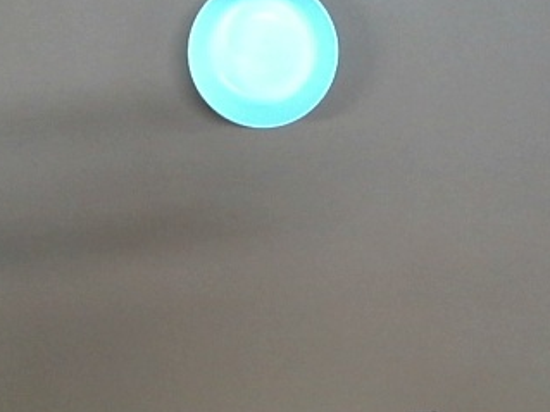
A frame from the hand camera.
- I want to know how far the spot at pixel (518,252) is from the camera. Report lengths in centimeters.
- The distance from the camera to the spot at pixel (518,252) comes out to 63.7 cm.
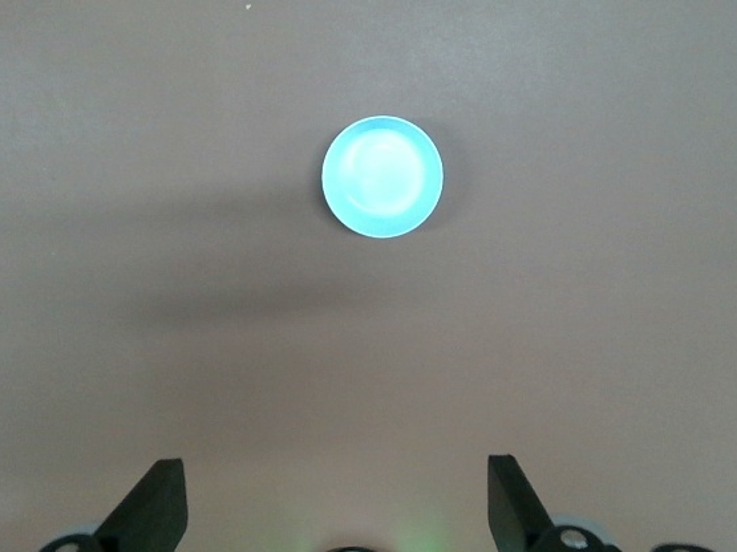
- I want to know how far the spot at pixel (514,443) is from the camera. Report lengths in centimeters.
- The distance from the camera to the spot at pixel (514,443) comes out to 65.2 cm.
